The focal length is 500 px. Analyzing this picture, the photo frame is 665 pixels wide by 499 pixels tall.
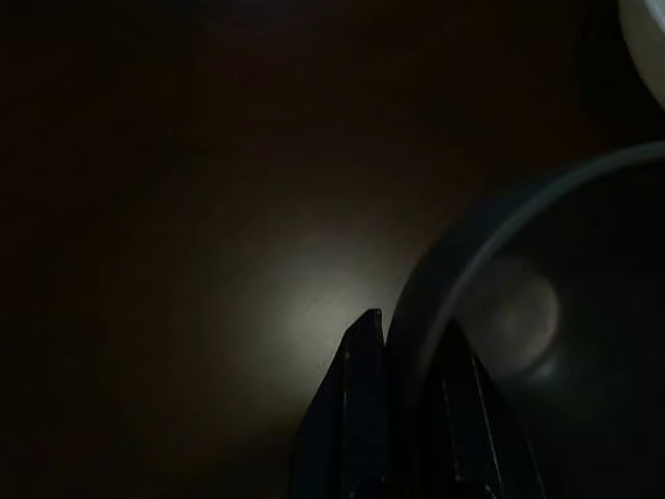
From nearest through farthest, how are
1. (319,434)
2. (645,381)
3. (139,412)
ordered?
(319,434), (645,381), (139,412)

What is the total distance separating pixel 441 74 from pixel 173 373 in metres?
0.148

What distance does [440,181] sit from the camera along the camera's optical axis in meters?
0.186

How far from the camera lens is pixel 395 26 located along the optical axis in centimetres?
19.6

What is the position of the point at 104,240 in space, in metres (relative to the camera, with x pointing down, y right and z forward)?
(-0.003, -0.084, 0.189)

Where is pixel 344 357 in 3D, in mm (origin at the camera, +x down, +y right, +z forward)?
(17, 2, 80)

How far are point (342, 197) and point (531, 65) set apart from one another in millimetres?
88

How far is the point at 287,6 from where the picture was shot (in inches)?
7.93

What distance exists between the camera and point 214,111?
0.197 metres

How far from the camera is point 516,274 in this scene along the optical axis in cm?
13.3

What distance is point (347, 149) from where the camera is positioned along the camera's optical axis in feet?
0.619

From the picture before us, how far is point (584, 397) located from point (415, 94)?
12.1cm

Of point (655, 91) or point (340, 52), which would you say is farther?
point (340, 52)

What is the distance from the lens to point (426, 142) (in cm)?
18.9

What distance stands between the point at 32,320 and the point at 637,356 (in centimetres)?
19.5

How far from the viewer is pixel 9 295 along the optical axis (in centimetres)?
18.5

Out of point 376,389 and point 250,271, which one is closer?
point 376,389

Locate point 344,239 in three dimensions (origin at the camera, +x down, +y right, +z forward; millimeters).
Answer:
(-4, 4, 183)

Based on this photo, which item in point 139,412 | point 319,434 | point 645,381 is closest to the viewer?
point 319,434

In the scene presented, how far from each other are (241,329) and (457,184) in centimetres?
9.5

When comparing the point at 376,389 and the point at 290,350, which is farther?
the point at 290,350

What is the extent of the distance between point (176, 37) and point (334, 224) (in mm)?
100

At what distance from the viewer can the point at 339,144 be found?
189 mm
